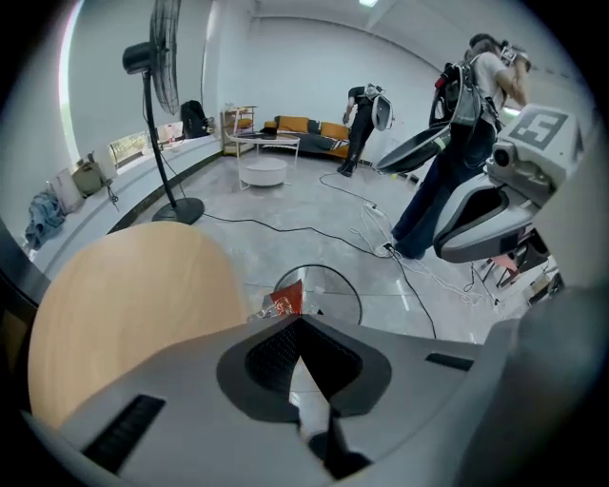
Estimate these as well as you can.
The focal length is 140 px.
[request] Estimate how far from the lens the sofa @ (x=304, y=129) is. Reply in plain English.
[reply] 217.8 cm, roughly.
[request] Tell me how far into the scene the spot at pixel (x=185, y=248) sits, measured from the camera. Reply in plain English.
[reply] Depth: 17.1 cm.
[request] Let me know whether the spot at pixel (x=383, y=289) is farther from the camera than 130 cm. Write 1 for yes and 0 for no.
[reply] 0
[request] Please report the distance between the lens and the spot at pixel (x=323, y=259). Reply in plain English.
[reply] It's about 78.8 cm away.
[request] Along the viewing direction, how far away is the spot at pixel (x=197, y=240)? Reply in plain English.
[reply] I'd say 18.5 cm.
[request] Estimate the real-world distance between the sofa @ (x=304, y=129) and the spot at pixel (x=185, y=248). Reply in plain English.
[reply] That's roughly 290.3 cm.
